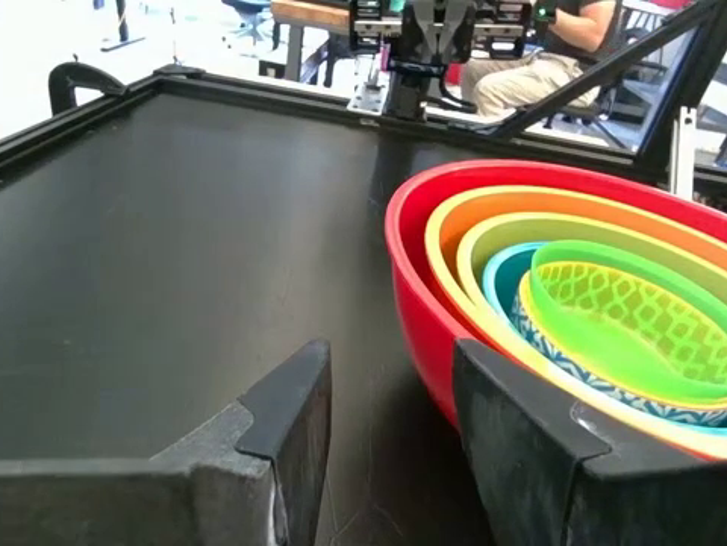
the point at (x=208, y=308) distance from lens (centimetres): 33.5
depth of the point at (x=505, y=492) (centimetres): 8.0
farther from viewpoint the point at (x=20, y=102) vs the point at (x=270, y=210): point at (x=20, y=102)
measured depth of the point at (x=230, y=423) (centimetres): 6.7
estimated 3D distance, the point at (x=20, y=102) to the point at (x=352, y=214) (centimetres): 315.7
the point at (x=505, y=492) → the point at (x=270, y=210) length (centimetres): 41.9
